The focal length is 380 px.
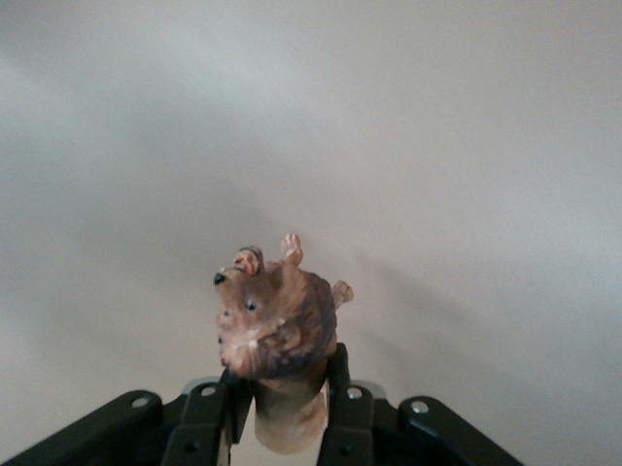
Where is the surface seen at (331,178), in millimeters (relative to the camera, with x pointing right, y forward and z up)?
(11, 243, 38)

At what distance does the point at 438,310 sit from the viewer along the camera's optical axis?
0.238 meters

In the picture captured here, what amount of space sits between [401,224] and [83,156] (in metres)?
0.241

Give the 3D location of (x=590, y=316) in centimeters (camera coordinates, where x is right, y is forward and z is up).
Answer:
(16.2, 21.9, -4.7)

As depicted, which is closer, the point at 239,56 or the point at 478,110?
the point at 478,110

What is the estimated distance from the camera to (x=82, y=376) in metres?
0.310

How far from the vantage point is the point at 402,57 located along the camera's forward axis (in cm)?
22.4

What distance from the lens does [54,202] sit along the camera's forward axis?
294mm

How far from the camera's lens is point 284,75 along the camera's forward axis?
24.1 centimetres

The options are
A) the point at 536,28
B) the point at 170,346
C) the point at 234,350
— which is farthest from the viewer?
the point at 170,346

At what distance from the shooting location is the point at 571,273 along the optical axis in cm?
21.8

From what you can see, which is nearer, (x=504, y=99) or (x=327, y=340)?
(x=327, y=340)

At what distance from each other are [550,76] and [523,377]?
178mm

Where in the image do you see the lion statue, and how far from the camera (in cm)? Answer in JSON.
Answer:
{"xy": [276, 340], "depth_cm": 10.4}

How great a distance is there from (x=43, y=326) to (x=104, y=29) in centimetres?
24.1

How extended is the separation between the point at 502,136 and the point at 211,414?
0.686 ft

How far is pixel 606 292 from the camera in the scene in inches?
8.48

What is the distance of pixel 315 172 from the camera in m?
0.245
